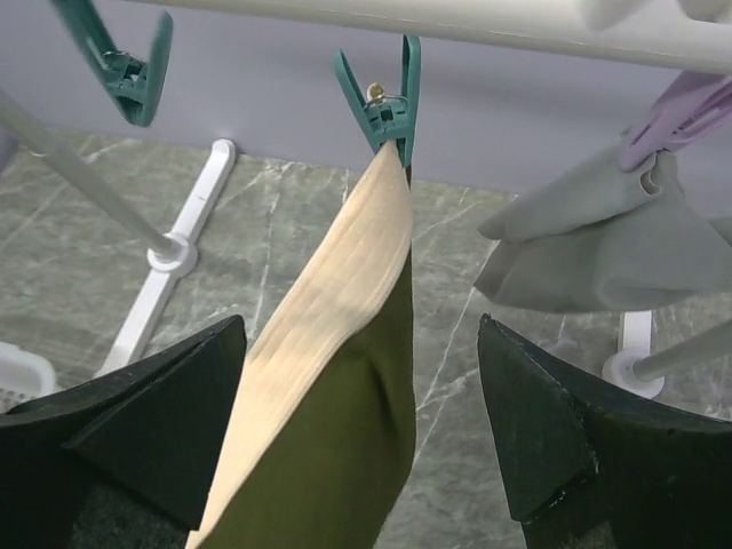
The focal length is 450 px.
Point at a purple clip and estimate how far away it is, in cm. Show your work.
Pixel: (694, 105)
Edges: (655, 103), (693, 141)
Apparent size = √((693 - 655)² + (141 - 103)²) = 54 px
Physical size ≈ 2.4 cm
Distance from the camera = focal length × physical size / apparent size = 450 × 2.4 / 54 = 20.0 cm
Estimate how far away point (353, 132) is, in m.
0.585
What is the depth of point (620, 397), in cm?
8.3
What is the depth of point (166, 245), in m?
0.570
